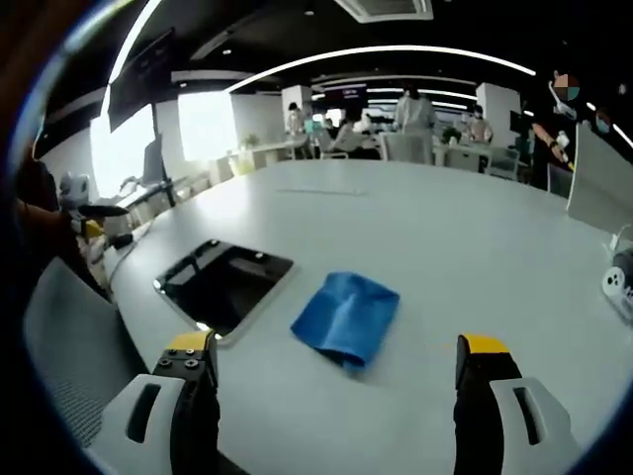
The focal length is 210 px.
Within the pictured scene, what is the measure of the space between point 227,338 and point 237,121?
19.639ft

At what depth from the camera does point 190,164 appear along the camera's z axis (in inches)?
149.30

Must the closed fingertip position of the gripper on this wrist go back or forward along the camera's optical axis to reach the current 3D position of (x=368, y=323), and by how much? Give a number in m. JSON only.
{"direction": "forward", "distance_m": 0.057}

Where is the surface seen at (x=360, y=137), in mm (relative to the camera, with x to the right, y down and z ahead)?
(361, -1186, 2112)

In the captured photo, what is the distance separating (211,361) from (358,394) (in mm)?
121

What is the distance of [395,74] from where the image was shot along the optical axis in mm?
3988

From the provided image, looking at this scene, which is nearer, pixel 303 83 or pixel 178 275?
pixel 178 275

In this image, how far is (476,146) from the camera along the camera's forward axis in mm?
2558

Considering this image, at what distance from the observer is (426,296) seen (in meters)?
0.223

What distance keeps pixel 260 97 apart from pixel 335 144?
15.746ft

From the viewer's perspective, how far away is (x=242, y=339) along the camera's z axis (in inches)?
7.46

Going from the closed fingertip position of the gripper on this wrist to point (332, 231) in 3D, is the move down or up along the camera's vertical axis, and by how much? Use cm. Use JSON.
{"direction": "up", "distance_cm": 7.7}

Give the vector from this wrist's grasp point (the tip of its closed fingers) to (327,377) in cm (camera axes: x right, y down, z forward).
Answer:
(-1.2, 6.1, 2.6)

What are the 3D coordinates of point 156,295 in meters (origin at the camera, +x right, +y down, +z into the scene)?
(-0.279, 0.086, 0.247)

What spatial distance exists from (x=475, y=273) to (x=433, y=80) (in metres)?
6.516

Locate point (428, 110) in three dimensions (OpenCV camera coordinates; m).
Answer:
(1.112, -1.468, 1.777)

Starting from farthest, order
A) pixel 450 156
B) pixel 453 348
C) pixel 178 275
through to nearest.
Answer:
pixel 450 156 > pixel 178 275 > pixel 453 348

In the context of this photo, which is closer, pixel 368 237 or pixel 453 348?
pixel 453 348

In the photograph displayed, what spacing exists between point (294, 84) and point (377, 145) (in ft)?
15.077

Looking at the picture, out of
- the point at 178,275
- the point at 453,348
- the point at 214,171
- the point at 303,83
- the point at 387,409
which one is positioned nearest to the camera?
the point at 387,409

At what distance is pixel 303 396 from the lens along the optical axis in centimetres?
13.8

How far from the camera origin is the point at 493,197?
51.1 centimetres

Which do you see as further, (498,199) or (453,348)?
(498,199)

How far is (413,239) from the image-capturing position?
333 millimetres

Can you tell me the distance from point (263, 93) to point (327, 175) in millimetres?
6247

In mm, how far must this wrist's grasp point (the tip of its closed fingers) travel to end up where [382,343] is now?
76

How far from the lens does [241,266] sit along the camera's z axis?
0.296 metres
